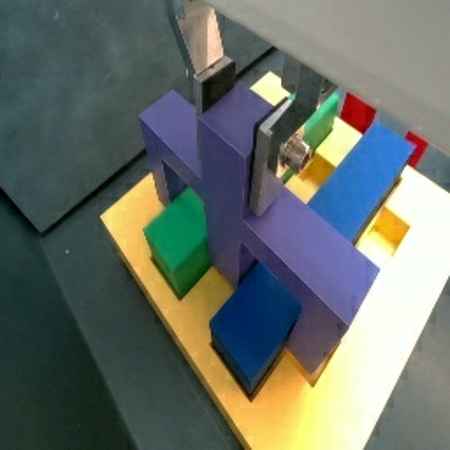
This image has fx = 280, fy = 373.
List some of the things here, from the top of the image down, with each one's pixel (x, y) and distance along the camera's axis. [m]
- yellow board: [269, 88]; 0.311 m
- red block: [355, 111]; 0.313 m
- green block: [320, 122]; 0.248 m
- yellow board: [343, 137]; 0.272 m
- red block: [420, 145]; 0.283 m
- blue block: [359, 185]; 0.208 m
- green block: [176, 238]; 0.193 m
- blue block: [255, 322]; 0.167 m
- yellow board: [340, 412]; 0.166 m

